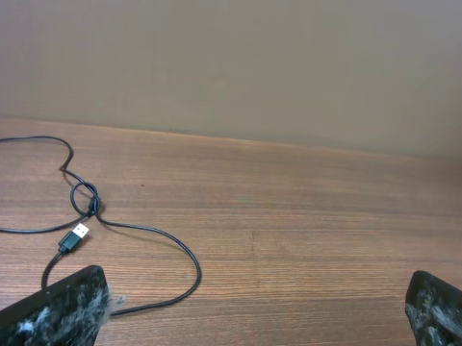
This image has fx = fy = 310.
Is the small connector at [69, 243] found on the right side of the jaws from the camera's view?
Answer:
no
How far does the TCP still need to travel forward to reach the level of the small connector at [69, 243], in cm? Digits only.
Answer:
17.8
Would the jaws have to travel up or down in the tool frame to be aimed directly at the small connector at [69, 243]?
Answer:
down
